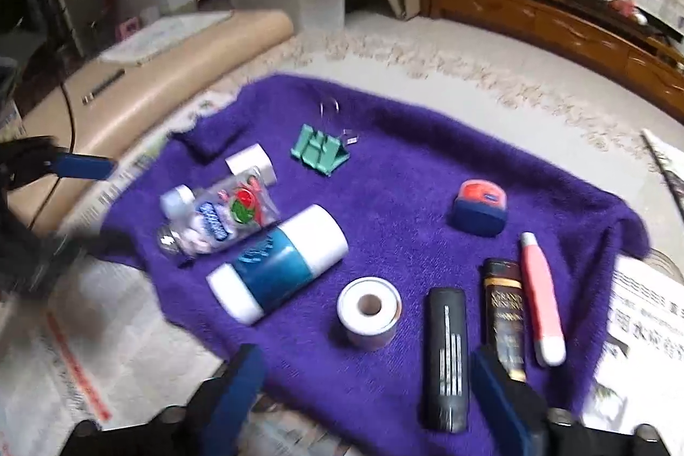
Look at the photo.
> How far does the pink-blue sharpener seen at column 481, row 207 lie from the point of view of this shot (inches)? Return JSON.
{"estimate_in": 7.9}
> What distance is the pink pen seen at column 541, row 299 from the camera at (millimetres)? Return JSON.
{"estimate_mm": 175}
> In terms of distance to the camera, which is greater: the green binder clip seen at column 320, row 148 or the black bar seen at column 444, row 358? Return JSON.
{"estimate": "green binder clip"}
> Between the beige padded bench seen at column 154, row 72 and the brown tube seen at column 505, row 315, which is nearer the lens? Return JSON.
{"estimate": "brown tube"}
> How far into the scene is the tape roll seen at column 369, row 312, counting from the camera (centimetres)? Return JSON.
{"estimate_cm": 16.7}
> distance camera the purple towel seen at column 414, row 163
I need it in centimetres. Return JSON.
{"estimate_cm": 25.0}
